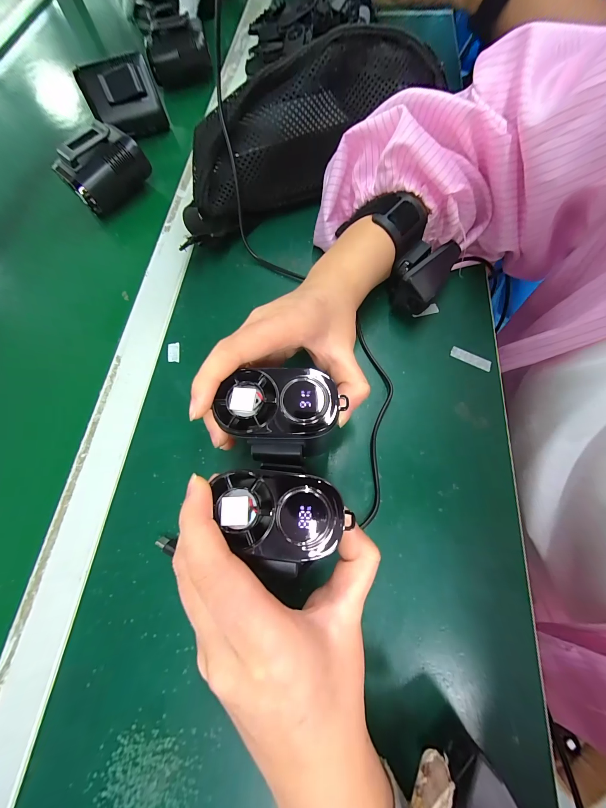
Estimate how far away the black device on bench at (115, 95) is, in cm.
34.0
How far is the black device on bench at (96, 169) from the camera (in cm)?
29.8
